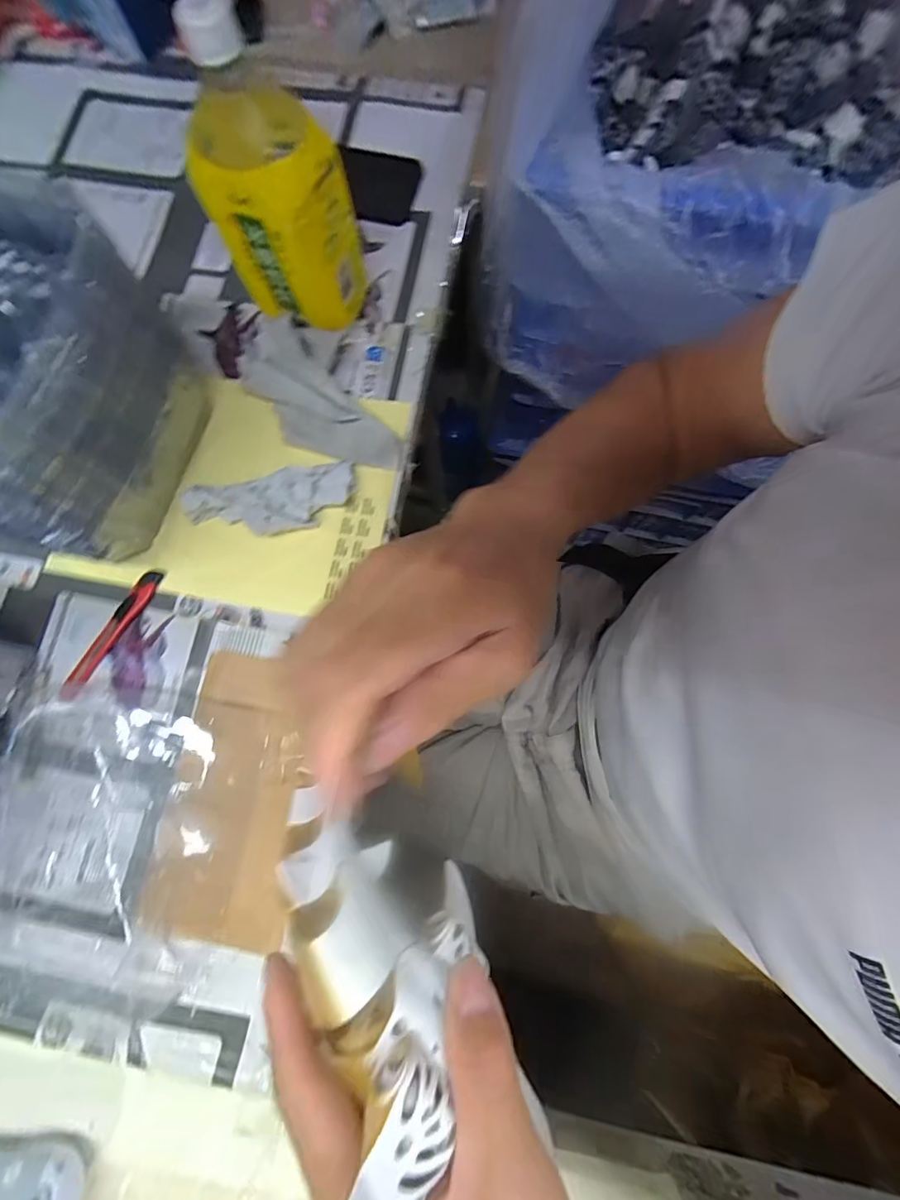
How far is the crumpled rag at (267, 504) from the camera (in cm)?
39.8
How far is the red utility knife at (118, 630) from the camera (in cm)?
39.3
